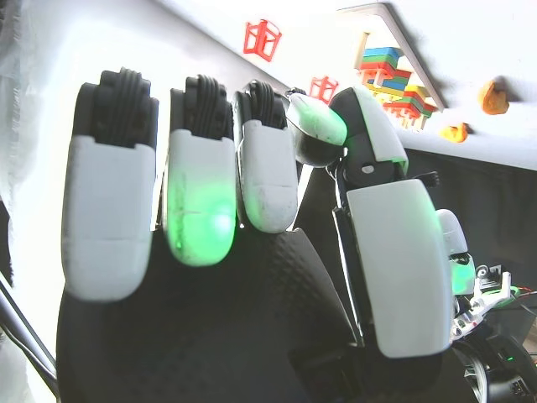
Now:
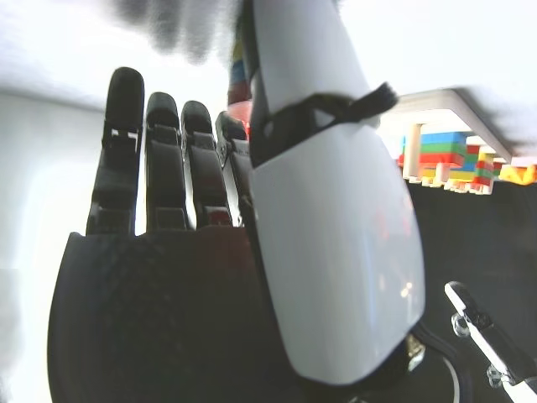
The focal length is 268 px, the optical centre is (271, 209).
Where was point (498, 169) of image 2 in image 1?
[430, 111]
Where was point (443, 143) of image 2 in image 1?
[380, 55]
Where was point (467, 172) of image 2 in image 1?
[398, 90]
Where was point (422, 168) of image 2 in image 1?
[367, 74]
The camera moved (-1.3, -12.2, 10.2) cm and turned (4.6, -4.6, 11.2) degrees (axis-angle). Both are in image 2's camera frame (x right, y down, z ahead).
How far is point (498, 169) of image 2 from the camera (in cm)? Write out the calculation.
Match in image 1: (430, 111)
Lens distortion: too large to triangulate
Estimated depth: about 29.3 cm
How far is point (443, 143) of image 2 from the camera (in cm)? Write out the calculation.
Match in image 1: (380, 55)
Lens distortion: too large to triangulate
Estimated depth: about 18.8 cm
